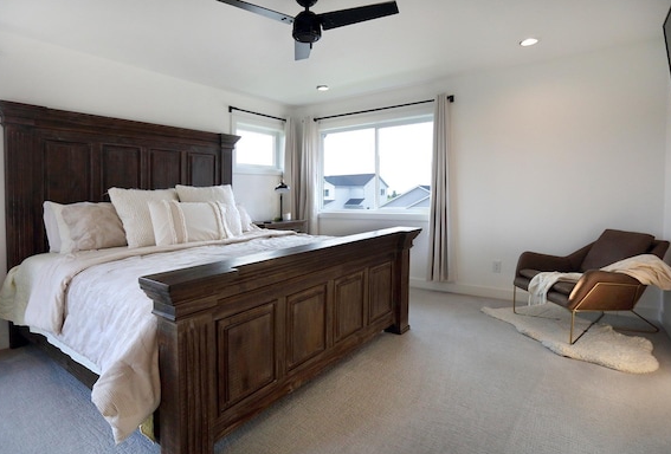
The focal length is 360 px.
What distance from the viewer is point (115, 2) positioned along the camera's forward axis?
2383mm

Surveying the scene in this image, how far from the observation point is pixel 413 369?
94.9 inches

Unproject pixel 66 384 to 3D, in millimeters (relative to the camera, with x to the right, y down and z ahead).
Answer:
(-1669, 981, 2167)

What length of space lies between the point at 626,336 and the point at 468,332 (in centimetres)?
124

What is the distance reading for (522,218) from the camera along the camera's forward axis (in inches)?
154

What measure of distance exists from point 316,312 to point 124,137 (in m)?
2.63

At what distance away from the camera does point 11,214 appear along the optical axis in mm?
2685

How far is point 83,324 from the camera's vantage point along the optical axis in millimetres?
1785

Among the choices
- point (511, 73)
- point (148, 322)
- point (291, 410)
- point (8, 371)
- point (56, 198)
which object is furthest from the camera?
point (511, 73)

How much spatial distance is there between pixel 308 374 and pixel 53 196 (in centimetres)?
258

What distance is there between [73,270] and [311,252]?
1.37 metres

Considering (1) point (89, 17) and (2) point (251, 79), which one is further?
(2) point (251, 79)

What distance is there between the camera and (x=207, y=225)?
302 centimetres

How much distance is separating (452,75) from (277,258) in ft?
11.2

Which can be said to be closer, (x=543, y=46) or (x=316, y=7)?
(x=316, y=7)

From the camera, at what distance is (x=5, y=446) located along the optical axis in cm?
161

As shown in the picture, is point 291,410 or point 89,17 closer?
point 291,410

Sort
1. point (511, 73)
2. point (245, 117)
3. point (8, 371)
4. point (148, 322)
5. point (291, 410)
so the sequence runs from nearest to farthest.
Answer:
point (148, 322) → point (291, 410) → point (8, 371) → point (511, 73) → point (245, 117)

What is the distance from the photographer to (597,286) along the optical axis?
2.69 m

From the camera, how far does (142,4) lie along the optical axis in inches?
94.9

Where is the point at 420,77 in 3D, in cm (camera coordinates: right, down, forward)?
(97, -171, 414)

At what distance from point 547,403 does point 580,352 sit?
84cm

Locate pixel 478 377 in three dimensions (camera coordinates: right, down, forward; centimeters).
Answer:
(91, 97, 232)
